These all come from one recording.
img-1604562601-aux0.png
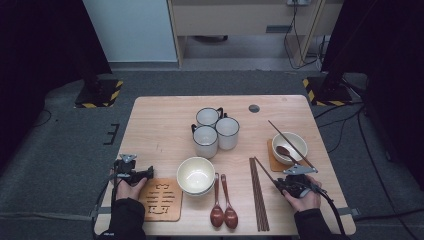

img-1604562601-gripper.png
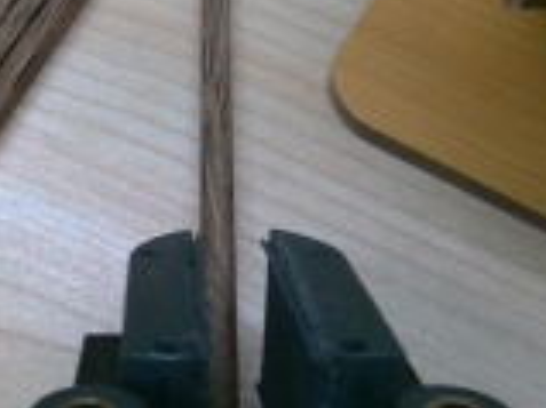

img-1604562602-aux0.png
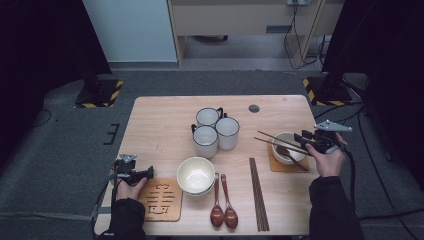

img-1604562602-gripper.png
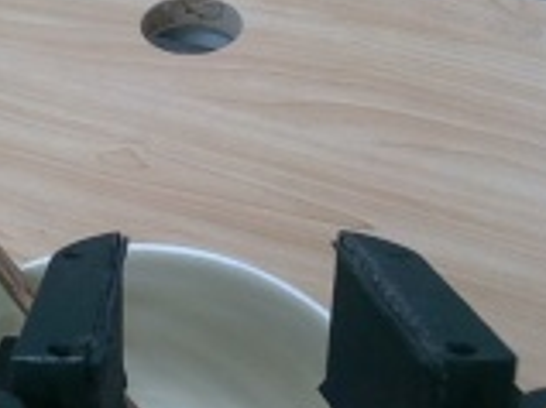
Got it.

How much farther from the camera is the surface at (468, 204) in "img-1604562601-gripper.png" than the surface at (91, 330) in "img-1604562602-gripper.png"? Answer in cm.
6.4 cm.

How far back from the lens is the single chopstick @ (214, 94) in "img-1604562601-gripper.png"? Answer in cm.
Approx. 14.3 cm.

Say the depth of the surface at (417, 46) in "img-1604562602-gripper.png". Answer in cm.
Approx. 36.5 cm.

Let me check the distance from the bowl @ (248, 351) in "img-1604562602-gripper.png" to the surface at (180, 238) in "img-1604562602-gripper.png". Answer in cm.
Approx. 9.4 cm.

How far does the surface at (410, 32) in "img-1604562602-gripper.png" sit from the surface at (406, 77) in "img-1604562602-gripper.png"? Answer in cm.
Approx. 3.6 cm.

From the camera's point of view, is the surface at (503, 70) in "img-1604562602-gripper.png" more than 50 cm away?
No.

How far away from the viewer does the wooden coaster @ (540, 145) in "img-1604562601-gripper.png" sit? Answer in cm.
Approx. 14.2 cm.

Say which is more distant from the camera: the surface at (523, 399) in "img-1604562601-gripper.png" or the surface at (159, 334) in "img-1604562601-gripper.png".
The surface at (523, 399) in "img-1604562601-gripper.png".

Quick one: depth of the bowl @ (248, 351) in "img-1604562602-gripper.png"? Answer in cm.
Approx. 19.0 cm.

